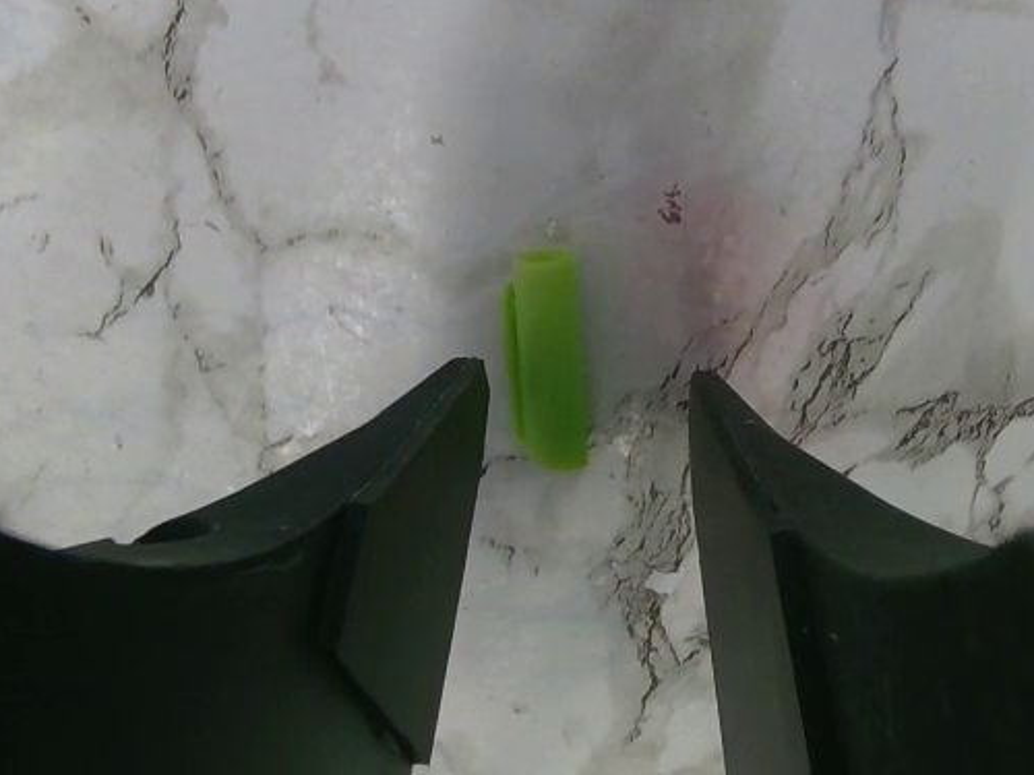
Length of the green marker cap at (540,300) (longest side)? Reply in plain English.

Lengthwise, the green marker cap at (540,300) comes in at around 4.2 cm.

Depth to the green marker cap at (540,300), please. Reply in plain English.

From the viewpoint of this photo, the green marker cap at (540,300) is 14.9 cm away.

